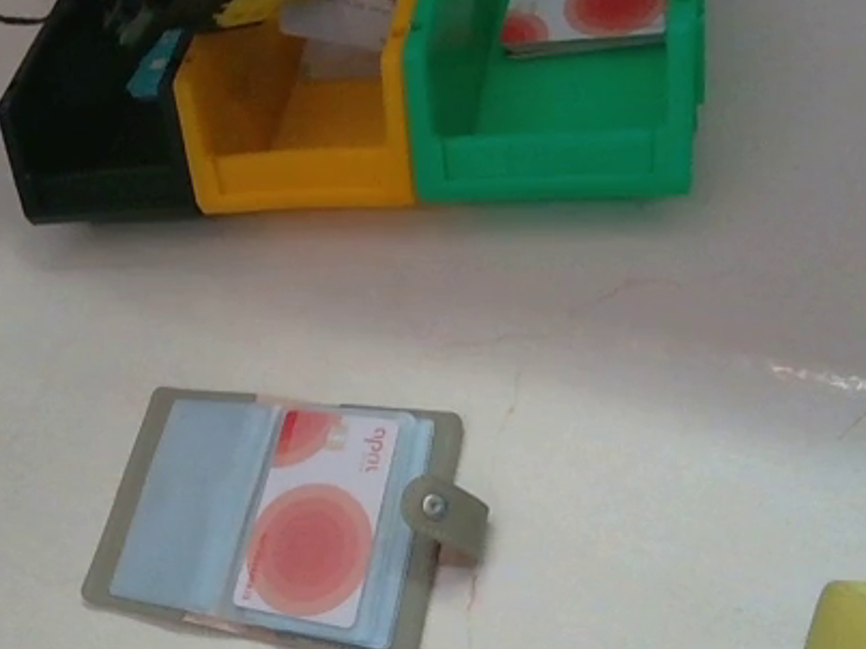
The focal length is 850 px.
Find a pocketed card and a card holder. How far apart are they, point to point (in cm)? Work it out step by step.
Pocketed card: at (308, 549), depth ≈ 34.2 cm
Card holder: at (233, 521), depth ≈ 36.1 cm
Gap across the image ≈ 3.4 cm
Depth gap = 36.1 - 34.2 = 1.9 cm
Straight-line distance = √(gap across the image² + depth gap²) = √(3.4² + 1.9²) = 3.9 cm
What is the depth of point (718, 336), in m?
0.337
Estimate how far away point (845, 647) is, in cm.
8.7
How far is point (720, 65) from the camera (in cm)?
40.7
